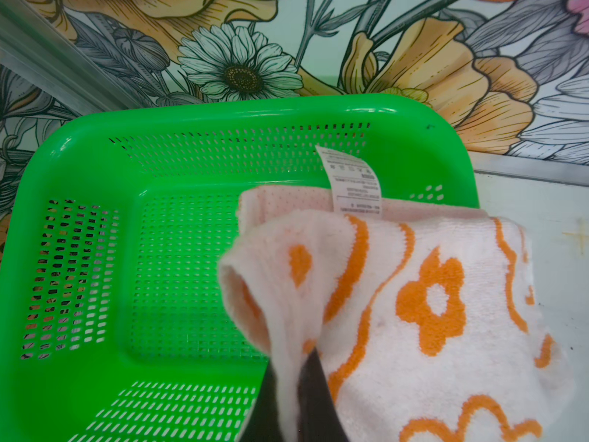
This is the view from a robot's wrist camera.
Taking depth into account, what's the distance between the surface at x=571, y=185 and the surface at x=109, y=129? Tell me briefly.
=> About 466 millimetres apart.
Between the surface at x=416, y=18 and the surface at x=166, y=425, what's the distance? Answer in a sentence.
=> I'd say 343 millimetres.
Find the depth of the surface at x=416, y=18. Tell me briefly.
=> Close to 167 millimetres.
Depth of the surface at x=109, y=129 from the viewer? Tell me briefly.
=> 219 millimetres from the camera.
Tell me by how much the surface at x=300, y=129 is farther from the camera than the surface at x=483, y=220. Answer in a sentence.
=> It's 79 millimetres farther away.
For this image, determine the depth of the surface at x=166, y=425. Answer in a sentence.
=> I'd estimate 205 millimetres.
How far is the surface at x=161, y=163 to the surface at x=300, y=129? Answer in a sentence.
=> That's roughly 158 millimetres.
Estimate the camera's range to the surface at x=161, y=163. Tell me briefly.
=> Close to 267 millimetres.
